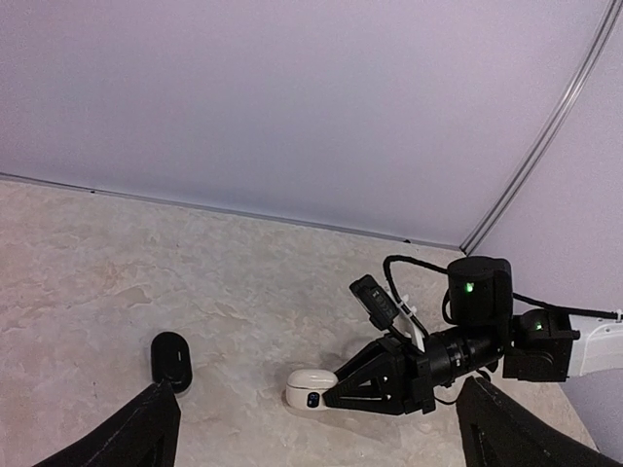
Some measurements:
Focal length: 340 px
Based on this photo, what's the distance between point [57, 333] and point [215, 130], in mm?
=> 364mm.
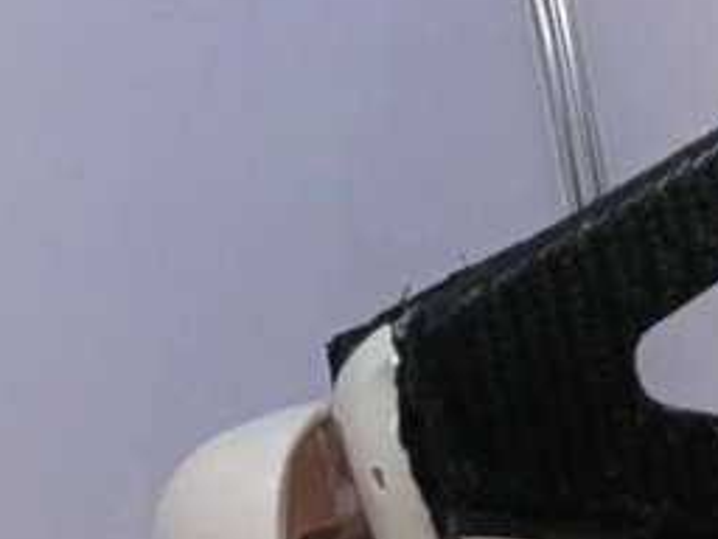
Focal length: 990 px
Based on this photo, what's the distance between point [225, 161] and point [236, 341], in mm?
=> 137mm.
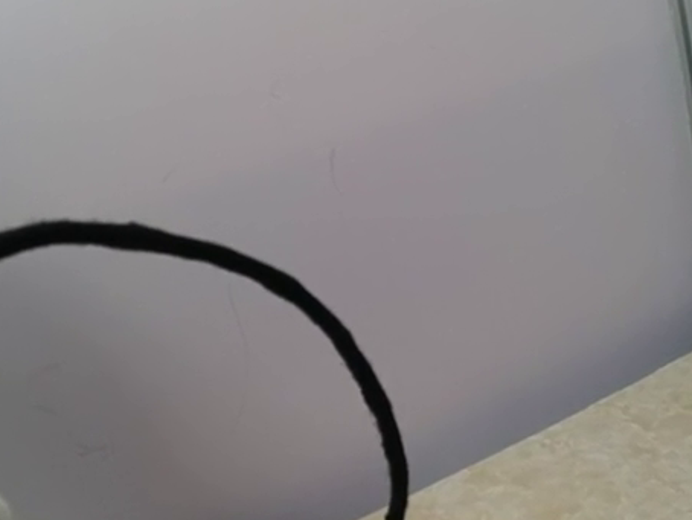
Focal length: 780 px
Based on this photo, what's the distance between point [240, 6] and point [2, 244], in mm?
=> 464mm.
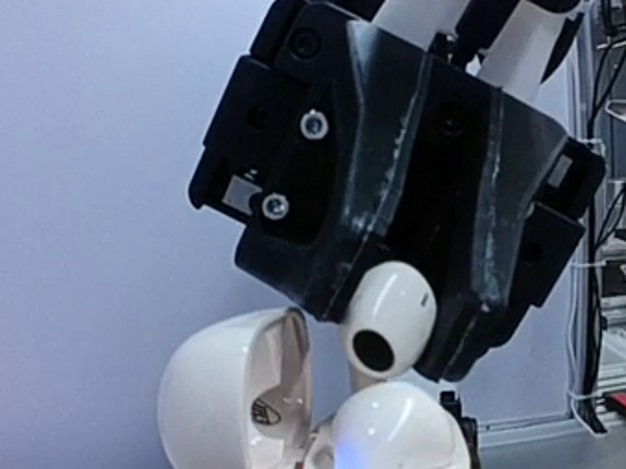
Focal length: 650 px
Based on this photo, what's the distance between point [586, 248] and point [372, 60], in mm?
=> 690mm.
